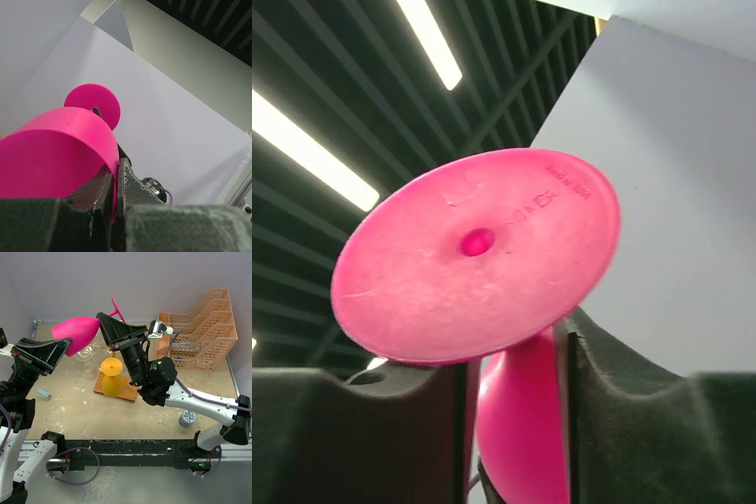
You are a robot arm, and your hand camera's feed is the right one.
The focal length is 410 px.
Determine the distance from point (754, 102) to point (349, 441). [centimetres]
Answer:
roughly 80.8 cm
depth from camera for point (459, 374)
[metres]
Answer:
Roughly 0.087 m.
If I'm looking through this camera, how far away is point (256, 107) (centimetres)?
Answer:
Its depth is about 141.7 cm.
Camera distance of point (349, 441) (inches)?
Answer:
It's about 1.6 in away.
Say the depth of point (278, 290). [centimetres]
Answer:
Point (278, 290) sits about 202.1 cm away.
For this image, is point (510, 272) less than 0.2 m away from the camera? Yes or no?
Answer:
yes
